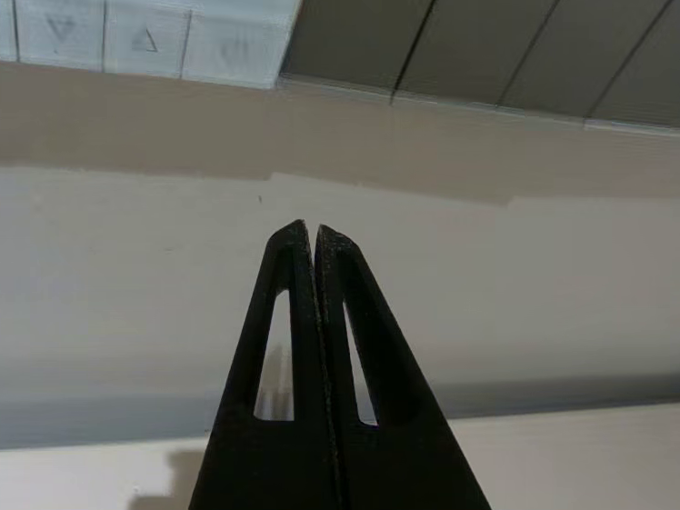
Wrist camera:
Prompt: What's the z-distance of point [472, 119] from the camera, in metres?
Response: 0.183 metres

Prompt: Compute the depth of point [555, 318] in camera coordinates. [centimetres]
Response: 31.0 centimetres

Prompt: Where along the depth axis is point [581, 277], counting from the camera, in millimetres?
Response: 282 millimetres

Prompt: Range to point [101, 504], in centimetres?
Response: 22.0 centimetres

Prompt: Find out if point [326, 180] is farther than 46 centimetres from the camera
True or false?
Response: False

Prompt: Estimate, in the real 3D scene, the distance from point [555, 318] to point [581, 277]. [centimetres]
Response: 3.5 centimetres

